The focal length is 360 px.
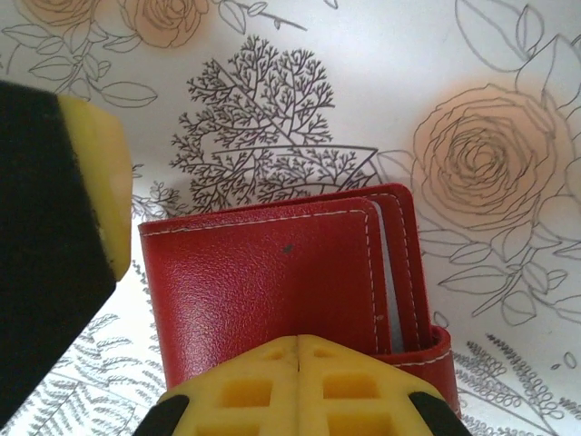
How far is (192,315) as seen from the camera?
0.098 meters

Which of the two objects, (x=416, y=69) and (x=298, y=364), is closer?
(x=298, y=364)

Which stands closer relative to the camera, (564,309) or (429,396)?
(429,396)

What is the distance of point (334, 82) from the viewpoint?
102 mm

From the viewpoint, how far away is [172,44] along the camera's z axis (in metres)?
0.111

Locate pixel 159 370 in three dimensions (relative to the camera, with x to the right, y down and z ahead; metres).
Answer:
(-0.046, 0.053, 0.122)

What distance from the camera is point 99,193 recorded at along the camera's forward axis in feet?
0.201

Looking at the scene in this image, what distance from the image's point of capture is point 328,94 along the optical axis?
0.103 meters

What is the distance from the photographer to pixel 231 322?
0.318 feet

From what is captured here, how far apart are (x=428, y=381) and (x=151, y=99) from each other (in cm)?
11.4

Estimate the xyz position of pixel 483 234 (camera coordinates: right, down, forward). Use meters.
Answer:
(0.053, 0.005, 0.097)

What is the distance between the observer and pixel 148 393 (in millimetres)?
124

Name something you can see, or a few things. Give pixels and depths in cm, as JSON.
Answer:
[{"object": "red card holder", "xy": [273, 282], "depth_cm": 9.4}]

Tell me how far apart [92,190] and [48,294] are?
0.018 metres

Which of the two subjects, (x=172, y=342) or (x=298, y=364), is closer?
(x=298, y=364)

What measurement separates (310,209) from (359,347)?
0.126 ft

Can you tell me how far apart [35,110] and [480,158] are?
99mm

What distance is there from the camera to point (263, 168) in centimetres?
10.8
